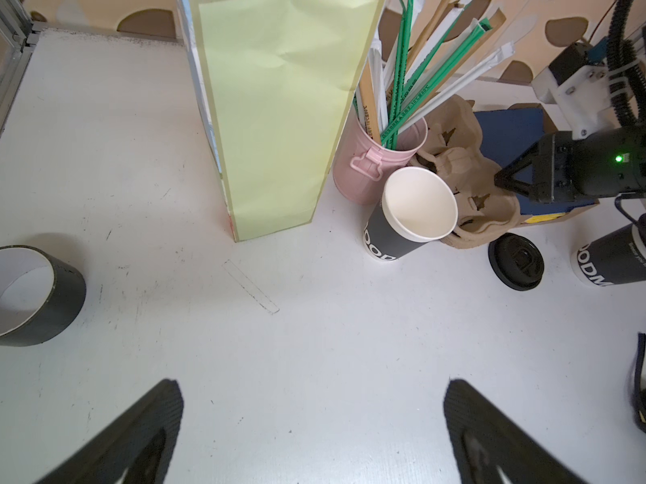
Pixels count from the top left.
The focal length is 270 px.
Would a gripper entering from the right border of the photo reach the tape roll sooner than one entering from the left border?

no

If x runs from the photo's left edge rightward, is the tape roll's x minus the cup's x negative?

yes

